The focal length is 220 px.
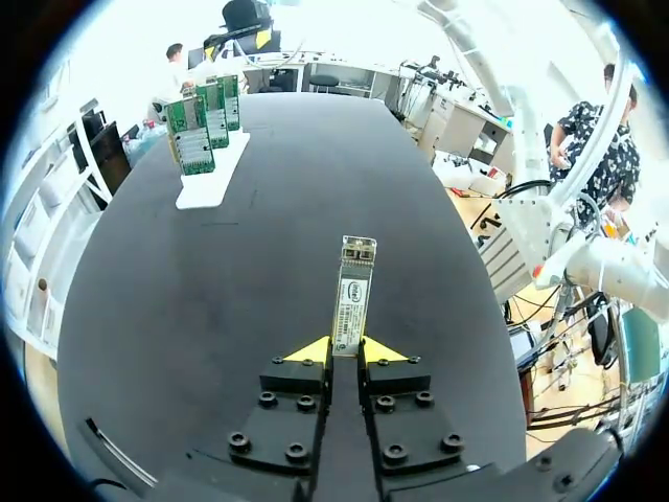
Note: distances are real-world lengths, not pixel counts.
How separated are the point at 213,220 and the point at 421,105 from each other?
2696 mm

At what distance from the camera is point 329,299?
220 millimetres

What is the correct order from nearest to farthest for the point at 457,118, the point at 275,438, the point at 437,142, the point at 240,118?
the point at 275,438 < the point at 240,118 < the point at 457,118 < the point at 437,142

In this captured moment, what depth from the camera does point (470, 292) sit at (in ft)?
0.83

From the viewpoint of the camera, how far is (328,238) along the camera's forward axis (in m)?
0.27

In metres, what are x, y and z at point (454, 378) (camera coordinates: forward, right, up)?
(0.185, 0.115, -0.128)

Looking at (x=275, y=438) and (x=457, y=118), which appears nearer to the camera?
(x=275, y=438)

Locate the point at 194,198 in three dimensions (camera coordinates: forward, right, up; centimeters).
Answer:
(26.8, -22.6, 8.7)

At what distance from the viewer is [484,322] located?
22.9 centimetres

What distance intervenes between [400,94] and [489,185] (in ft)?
5.13

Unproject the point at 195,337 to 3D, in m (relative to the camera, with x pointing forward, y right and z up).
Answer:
(0.170, -0.146, -0.080)

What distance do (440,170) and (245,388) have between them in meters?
1.99

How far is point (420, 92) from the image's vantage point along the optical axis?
6.330ft

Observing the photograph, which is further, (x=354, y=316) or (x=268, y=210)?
(x=268, y=210)

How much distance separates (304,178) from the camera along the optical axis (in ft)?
1.08

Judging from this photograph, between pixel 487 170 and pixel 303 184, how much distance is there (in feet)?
7.65

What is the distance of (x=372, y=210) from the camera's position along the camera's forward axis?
309 mm

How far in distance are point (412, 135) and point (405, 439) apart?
2904mm

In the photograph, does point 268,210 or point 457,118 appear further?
point 457,118

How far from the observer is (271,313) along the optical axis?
0.661ft

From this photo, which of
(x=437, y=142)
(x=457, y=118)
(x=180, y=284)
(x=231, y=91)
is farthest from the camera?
(x=437, y=142)

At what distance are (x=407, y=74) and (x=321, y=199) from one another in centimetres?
264.7

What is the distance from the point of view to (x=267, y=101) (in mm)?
550
